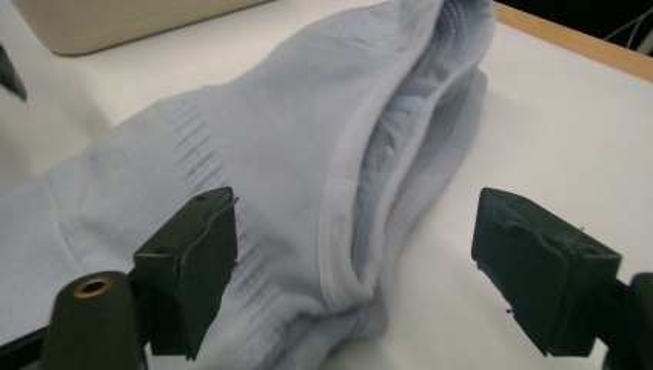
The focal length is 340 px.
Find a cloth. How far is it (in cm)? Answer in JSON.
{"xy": [279, 147], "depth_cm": 16.4}
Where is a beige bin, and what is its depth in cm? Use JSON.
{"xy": [77, 26], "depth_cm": 26.1}
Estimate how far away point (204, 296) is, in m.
0.08
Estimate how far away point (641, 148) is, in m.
0.21
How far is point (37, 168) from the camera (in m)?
0.20
